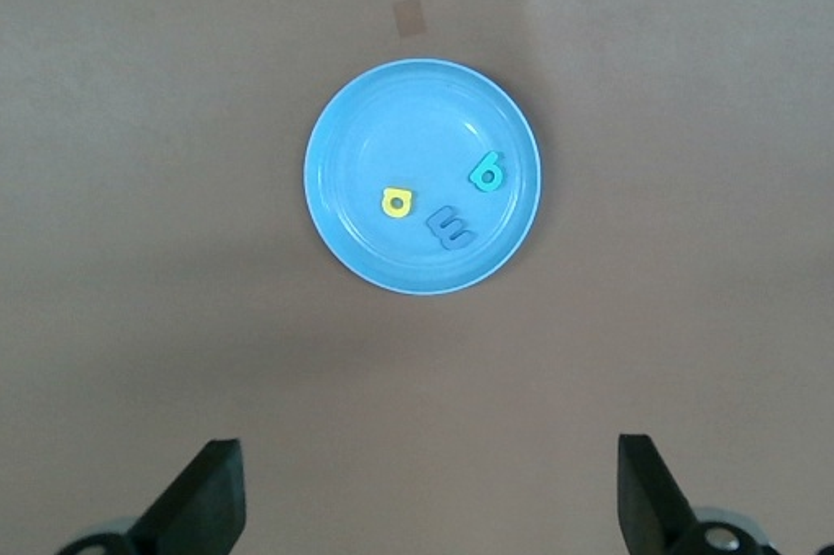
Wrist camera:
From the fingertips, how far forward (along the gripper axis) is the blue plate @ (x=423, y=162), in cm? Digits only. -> 38.9
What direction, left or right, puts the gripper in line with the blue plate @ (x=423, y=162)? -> left
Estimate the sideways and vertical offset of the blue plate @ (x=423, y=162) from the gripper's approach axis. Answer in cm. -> left 3.3; up 6.9
